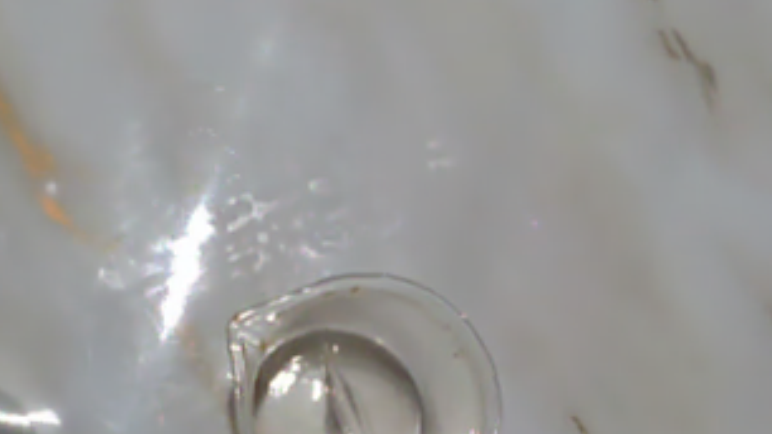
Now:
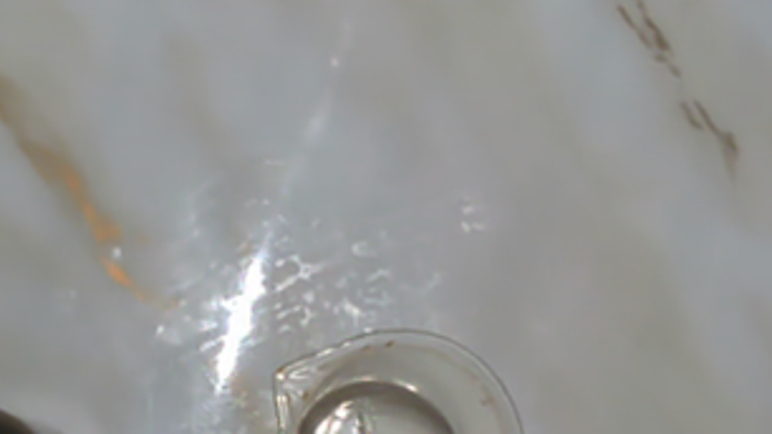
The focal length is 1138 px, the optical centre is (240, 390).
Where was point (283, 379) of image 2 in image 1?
[238, 328]
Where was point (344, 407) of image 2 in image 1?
[299, 358]
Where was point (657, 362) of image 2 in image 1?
[630, 309]
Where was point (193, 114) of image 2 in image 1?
[135, 36]
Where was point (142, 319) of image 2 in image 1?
[81, 260]
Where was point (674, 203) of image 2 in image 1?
[651, 139]
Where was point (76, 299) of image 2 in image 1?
[9, 238]
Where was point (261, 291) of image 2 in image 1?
[209, 232]
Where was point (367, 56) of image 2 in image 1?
out of view
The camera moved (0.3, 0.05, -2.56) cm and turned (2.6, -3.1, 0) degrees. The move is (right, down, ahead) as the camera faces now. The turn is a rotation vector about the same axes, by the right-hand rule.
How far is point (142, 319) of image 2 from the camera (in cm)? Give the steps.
In image 1: (81, 260)
Lens distortion: small
With the camera's turn undone = (81, 260) rotated by (-2.6, 3.1, 0) degrees = (144, 313)
Disparity in y = 313 - 319 = -6 px, too small to triangulate
Estimated depth: about 34.9 cm
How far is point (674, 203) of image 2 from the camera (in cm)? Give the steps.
In image 1: (651, 139)
Lens distortion: small
With the camera's turn undone = (651, 139) rotated by (-2.6, 3.1, 0) degrees = (718, 188)
Disparity in x = 718 - 674 = 44 px
Pixels from centre = 718 - 240 = 478 px
Depth = (focal length * move right - pixels from centre * move ahead) / disparity = (1138 * 0.3 - 478 * (-2.56)) / 44 = (341.4 - (-1223.68)) / 44 = 1565.08 / 44 = 35.6 cm
